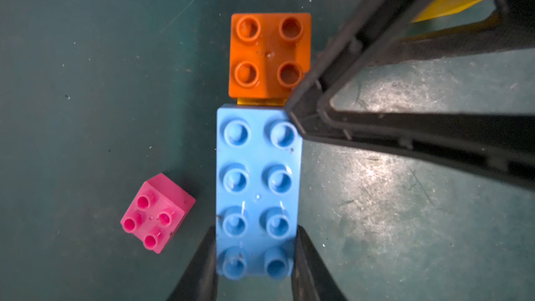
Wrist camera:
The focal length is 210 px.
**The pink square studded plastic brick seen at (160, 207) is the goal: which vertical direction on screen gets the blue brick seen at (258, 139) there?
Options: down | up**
down

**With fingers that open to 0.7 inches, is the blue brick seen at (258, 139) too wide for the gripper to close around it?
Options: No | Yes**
Yes

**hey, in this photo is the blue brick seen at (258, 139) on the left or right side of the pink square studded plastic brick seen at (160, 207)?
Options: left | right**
right

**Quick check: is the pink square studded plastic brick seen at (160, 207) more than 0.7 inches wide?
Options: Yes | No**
Yes

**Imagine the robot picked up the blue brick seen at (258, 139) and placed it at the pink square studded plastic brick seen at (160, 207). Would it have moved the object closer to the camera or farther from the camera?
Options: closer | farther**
farther

